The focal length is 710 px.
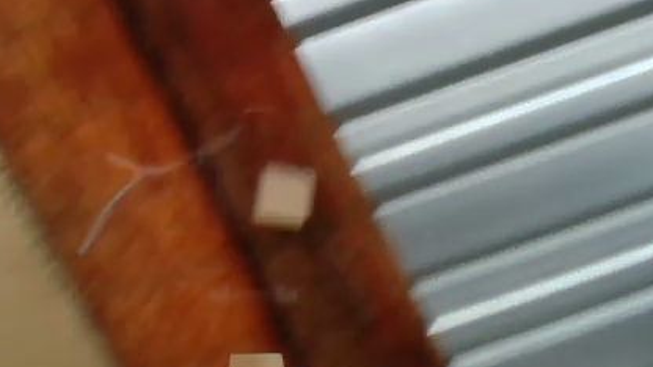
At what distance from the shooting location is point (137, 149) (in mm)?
293

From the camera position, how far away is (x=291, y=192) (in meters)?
0.283

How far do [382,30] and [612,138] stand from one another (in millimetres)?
111

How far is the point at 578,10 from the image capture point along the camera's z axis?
0.312 m

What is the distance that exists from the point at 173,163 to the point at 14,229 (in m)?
0.071

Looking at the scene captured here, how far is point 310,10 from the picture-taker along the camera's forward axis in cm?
29.7

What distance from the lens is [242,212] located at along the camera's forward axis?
30.1cm

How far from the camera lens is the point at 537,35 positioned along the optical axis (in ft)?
1.020

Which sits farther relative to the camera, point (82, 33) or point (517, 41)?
point (517, 41)

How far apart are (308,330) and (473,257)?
79 millimetres

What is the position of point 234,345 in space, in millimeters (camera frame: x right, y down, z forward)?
(-40, 71, 305)

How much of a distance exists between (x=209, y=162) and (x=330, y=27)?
76 mm

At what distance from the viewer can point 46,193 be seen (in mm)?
289

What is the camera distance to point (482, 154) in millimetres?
313

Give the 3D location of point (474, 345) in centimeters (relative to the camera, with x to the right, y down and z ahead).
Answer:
(6.5, 7.2, 32.1)

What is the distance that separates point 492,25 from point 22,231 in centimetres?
21.5

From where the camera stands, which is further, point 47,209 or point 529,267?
point 529,267

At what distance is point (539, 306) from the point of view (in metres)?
0.323

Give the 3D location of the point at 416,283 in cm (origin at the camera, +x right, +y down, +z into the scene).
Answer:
(3.9, 4.4, 31.5)

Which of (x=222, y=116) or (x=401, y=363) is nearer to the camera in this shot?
(x=222, y=116)

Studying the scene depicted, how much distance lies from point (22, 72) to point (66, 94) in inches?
0.77
